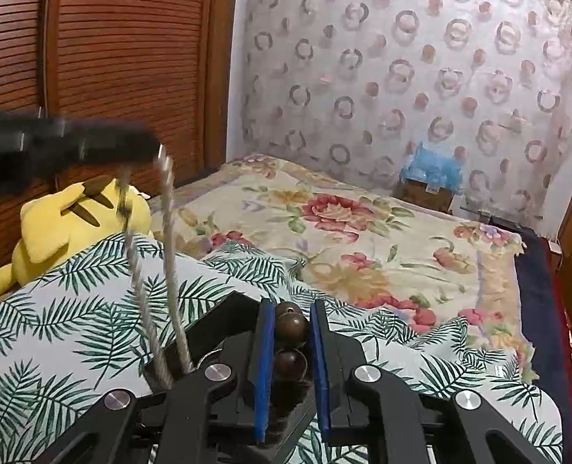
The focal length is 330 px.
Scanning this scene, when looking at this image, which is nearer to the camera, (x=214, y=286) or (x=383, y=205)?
(x=214, y=286)

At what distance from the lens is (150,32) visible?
917 millimetres

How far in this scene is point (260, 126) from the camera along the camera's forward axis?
2299mm

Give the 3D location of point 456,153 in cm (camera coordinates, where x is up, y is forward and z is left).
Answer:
(49.0, 179.7, -106.1)

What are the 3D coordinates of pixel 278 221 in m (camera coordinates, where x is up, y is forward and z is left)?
(0.036, 1.136, 0.028)

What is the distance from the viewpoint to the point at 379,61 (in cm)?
176.1

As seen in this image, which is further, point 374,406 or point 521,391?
point 521,391

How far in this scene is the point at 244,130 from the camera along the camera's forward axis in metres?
2.369

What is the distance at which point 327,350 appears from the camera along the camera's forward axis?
0.089 m

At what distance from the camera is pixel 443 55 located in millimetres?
1573

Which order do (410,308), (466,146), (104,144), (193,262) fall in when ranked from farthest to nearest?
(466,146) → (410,308) → (193,262) → (104,144)

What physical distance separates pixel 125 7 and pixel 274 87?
1444mm

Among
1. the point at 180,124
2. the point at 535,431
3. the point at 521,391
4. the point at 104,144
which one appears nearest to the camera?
the point at 104,144

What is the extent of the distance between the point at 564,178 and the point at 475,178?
0.638 meters

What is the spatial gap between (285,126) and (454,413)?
2293 millimetres

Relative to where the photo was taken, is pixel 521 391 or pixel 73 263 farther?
pixel 73 263

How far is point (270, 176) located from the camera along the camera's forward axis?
55.49 inches

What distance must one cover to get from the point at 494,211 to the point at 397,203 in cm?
96.1

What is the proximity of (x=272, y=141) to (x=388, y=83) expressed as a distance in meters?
0.929

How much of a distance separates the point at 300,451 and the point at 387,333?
0.481m

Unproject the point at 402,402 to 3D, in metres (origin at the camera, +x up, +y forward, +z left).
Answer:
(-0.041, 0.067, -0.027)

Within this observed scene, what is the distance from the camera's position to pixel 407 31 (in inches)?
63.02

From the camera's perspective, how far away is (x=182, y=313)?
36.2cm
